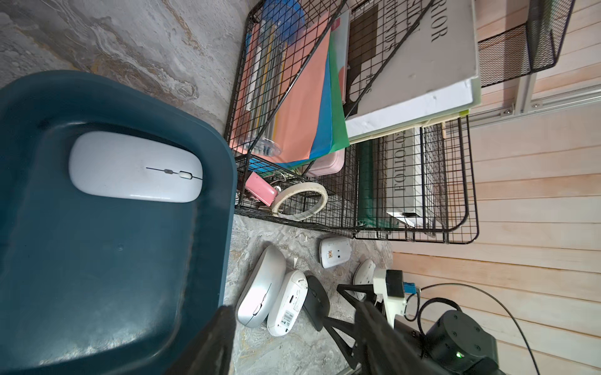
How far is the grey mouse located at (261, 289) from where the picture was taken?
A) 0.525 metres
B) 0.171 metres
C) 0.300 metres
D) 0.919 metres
C)
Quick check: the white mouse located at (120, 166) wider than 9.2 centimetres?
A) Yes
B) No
B)
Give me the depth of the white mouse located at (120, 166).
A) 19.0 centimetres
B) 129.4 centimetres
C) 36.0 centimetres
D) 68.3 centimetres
A)
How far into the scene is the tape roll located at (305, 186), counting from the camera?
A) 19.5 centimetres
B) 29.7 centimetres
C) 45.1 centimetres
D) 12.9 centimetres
B)
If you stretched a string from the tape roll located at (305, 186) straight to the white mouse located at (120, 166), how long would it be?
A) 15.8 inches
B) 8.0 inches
B)
